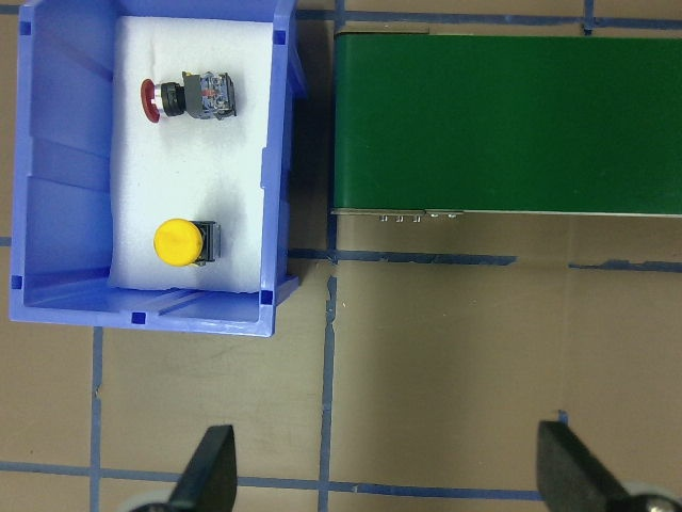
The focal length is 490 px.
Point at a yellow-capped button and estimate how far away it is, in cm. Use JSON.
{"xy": [178, 240], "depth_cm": 39.0}
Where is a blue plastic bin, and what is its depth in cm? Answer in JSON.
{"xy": [62, 235], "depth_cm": 40.8}
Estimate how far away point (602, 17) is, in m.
0.482
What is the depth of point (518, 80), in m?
0.416
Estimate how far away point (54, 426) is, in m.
0.513
